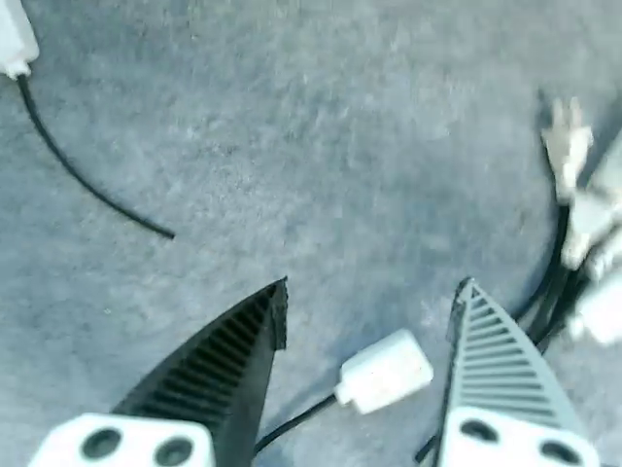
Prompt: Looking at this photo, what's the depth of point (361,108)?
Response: Looks like 26.0 cm.

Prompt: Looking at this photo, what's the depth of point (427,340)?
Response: Looks like 26.2 cm.

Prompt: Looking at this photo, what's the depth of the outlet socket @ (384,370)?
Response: Looks like 25.0 cm.

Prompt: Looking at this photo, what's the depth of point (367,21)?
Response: Looks like 25.6 cm.

